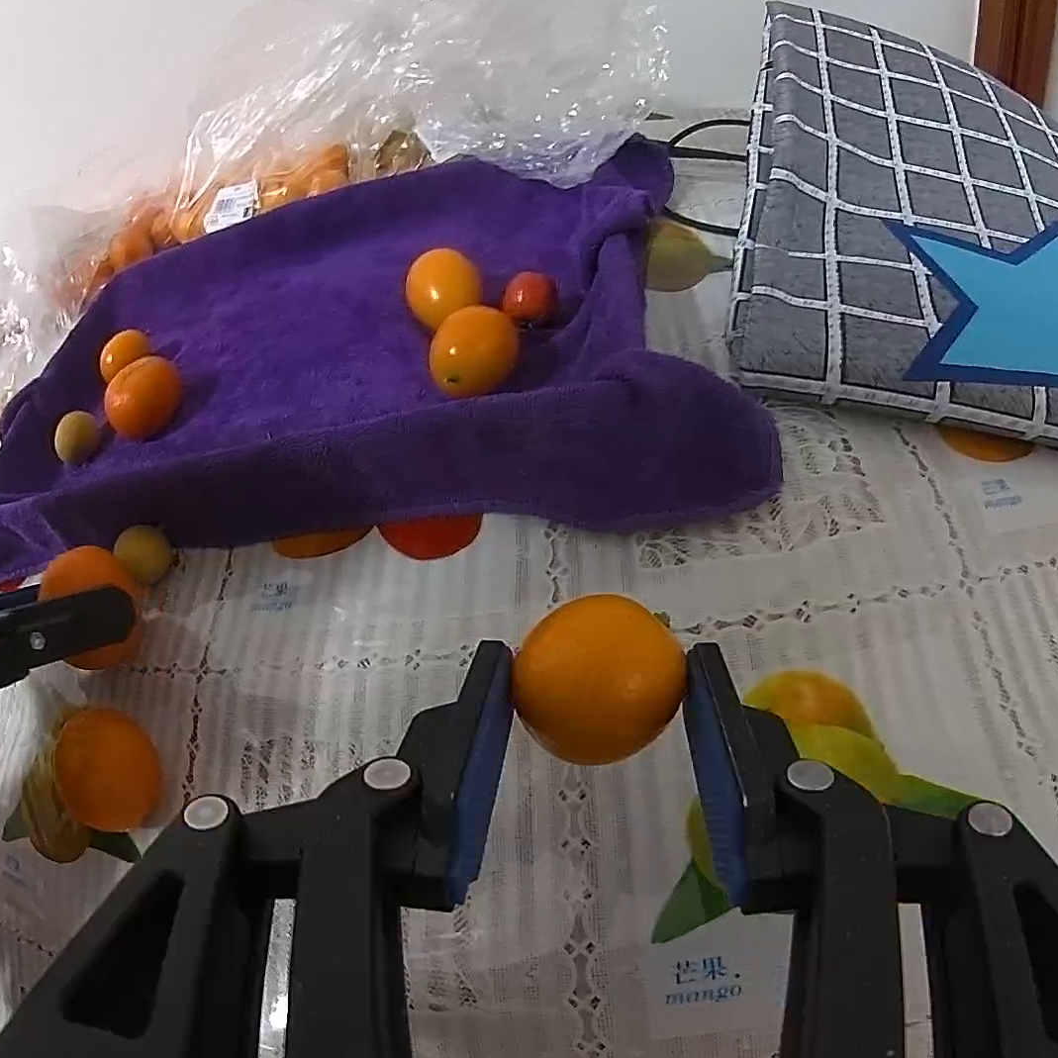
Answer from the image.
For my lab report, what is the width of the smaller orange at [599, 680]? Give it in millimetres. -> Roughly 31 millimetres.
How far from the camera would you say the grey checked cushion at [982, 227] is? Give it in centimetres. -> Roughly 23.0 centimetres.
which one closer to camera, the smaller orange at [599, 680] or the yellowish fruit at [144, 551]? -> The smaller orange.
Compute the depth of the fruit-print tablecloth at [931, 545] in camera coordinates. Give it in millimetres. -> Roughly 166 millimetres.
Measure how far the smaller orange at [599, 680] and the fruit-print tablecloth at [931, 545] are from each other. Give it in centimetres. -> Roughly 12.1 centimetres.
